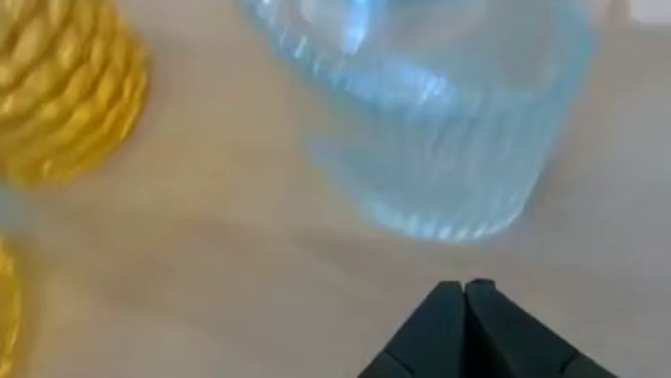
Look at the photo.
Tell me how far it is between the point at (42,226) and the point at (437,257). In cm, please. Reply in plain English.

The distance separating the point at (42,226) and the point at (437,257) is roughly 10.9cm.

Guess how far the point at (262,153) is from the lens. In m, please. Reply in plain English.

The distance between the lens and the point at (262,153) is 0.164m.

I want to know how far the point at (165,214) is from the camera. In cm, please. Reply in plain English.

In camera coordinates, the point at (165,214) has a depth of 16.2cm.

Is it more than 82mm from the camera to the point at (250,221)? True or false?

true

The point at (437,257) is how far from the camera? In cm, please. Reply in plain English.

The range from the camera to the point at (437,257) is 14.5cm.

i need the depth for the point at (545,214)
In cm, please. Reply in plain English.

The camera sees the point at (545,214) at a depth of 14.4cm.

